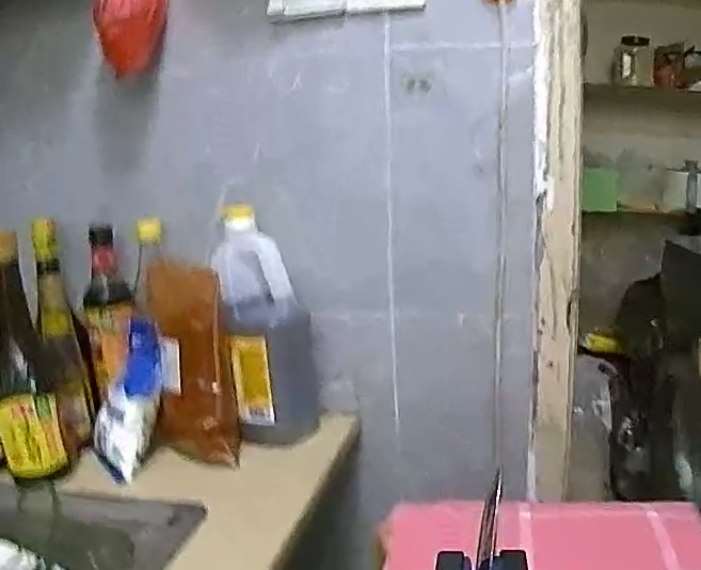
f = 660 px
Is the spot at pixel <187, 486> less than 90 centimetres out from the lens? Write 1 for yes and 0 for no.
1
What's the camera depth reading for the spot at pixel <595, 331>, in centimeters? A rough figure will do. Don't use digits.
One hundred ninety-one centimetres.
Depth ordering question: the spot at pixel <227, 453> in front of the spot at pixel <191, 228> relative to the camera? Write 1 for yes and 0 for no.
1
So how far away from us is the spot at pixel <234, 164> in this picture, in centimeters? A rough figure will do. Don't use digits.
Seventy-four centimetres.
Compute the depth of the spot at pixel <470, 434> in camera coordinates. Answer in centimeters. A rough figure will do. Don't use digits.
Seventy-three centimetres.
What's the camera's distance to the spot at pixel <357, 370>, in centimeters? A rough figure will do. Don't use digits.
Seventy-five centimetres.
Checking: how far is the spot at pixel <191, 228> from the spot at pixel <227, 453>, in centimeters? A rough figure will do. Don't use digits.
Twenty-seven centimetres.
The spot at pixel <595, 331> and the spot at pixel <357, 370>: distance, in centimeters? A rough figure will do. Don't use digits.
One hundred thirty-seven centimetres.
